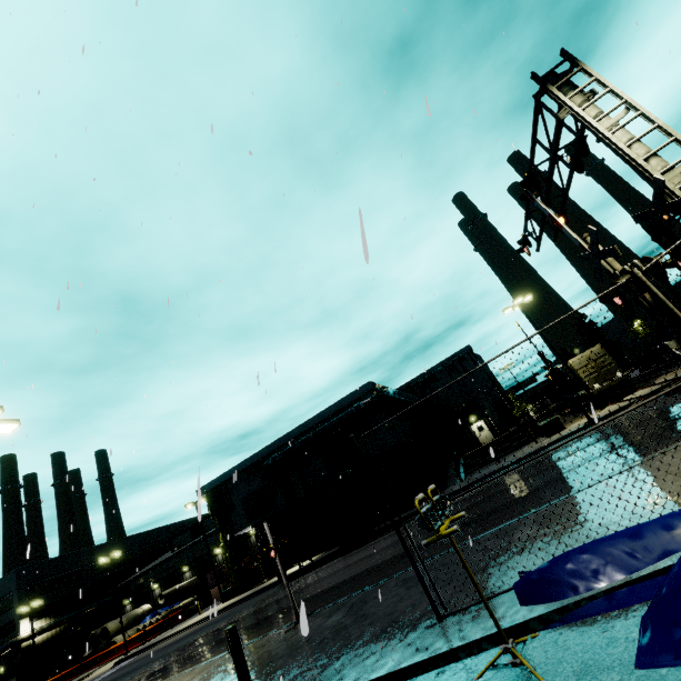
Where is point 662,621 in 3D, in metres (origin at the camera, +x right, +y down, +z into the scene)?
(2.78, 2.43, 2.98)

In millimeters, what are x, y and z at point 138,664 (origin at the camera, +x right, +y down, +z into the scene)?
(-13452, 21676, 23432)

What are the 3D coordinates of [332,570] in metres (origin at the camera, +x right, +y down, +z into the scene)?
(-0.41, 12.58, 19.11)

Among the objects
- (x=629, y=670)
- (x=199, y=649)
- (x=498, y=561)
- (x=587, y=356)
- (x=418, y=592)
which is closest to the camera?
(x=629, y=670)

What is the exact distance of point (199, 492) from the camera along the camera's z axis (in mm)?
1772

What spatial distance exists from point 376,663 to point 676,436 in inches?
400

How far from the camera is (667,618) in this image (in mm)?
2958

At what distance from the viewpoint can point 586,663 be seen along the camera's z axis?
3.24 m

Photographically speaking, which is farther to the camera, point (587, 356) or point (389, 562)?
point (587, 356)

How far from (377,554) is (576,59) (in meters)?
19.0

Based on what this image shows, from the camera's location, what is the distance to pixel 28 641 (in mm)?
44061

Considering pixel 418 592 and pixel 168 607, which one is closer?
pixel 418 592

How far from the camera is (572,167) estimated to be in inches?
440

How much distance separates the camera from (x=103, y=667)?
3636cm

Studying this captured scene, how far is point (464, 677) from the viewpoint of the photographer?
3.98 m

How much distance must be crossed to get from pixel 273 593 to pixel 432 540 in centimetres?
2415

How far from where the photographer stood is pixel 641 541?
417cm

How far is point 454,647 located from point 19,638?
6449 centimetres

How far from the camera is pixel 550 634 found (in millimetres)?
3918

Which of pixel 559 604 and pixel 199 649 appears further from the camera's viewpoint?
pixel 199 649

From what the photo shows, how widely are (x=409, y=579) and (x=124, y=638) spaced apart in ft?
152

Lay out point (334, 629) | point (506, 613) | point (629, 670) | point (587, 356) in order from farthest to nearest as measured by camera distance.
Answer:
point (587, 356)
point (334, 629)
point (506, 613)
point (629, 670)

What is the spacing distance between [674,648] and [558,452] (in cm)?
1801
